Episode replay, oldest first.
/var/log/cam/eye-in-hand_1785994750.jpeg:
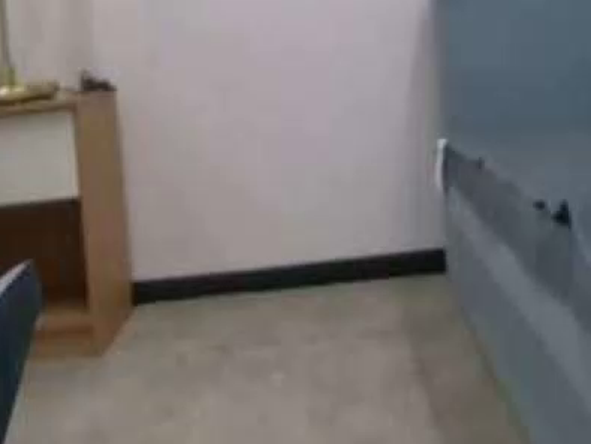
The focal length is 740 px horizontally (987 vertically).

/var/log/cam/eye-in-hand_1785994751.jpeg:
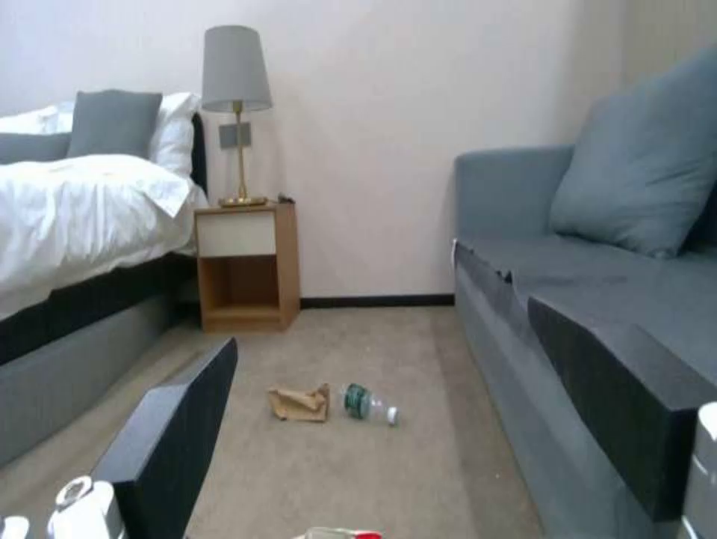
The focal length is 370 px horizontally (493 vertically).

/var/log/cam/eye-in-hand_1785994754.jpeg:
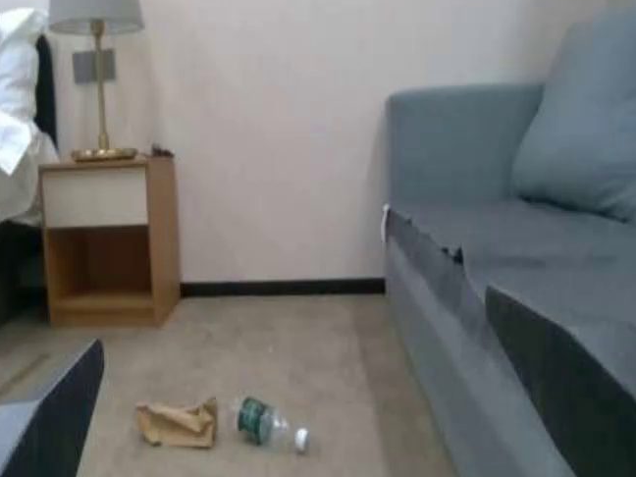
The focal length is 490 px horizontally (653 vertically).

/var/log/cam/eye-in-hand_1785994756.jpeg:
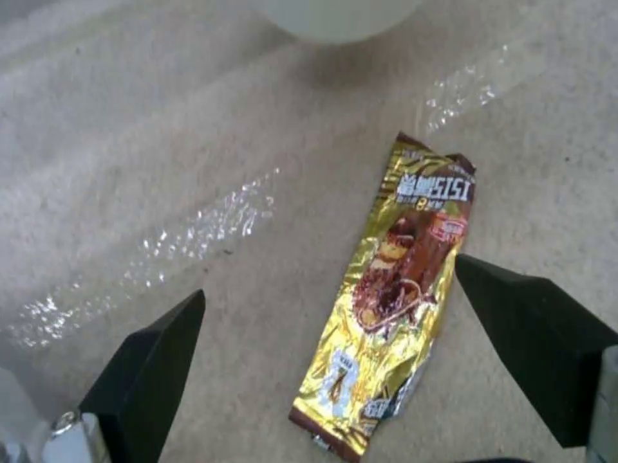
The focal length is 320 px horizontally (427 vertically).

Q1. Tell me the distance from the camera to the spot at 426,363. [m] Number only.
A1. 0.22

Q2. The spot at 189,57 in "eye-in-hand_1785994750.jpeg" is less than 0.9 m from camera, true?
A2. no

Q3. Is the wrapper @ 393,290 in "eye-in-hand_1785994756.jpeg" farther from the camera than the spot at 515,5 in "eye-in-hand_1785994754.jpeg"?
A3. no

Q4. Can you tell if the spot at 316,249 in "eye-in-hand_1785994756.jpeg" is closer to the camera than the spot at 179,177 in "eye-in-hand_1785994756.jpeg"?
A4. yes

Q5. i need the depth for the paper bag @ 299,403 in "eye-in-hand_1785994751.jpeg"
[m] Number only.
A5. 1.01

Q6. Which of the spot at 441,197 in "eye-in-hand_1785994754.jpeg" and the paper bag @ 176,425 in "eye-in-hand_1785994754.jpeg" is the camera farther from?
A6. spot at 441,197 in "eye-in-hand_1785994754.jpeg"

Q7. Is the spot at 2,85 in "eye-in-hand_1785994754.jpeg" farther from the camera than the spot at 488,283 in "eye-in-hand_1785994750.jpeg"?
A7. yes

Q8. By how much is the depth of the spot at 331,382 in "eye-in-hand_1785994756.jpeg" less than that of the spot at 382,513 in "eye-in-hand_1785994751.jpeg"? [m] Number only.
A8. 0.49

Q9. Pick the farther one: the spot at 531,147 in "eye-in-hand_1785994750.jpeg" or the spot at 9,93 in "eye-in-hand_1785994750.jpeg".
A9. spot at 9,93 in "eye-in-hand_1785994750.jpeg"

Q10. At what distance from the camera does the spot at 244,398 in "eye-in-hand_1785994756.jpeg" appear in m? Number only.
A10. 0.24

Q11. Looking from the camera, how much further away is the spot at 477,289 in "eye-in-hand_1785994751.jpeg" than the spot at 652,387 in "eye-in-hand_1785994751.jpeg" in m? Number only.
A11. 1.00

